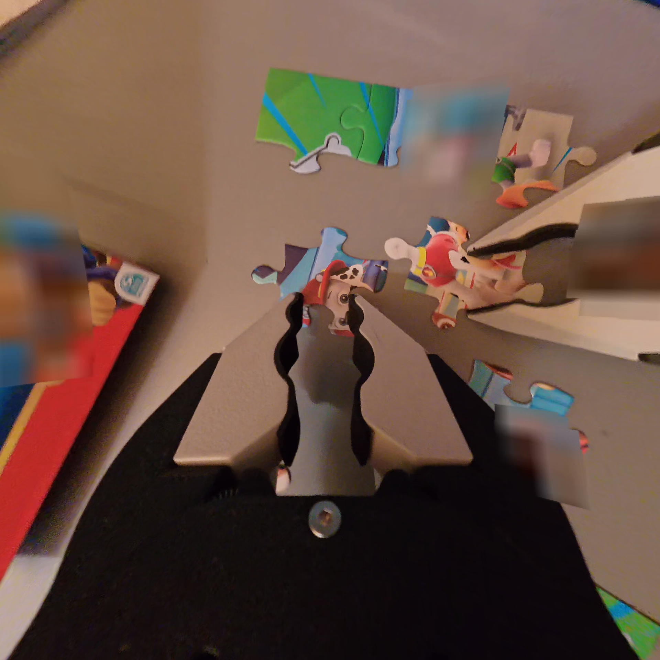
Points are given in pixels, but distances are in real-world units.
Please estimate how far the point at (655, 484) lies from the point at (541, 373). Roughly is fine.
Approx. 3 inches
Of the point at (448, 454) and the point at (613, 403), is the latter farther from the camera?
Yes
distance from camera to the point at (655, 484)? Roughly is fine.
Approx. 6 inches
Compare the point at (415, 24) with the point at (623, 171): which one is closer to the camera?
The point at (623, 171)
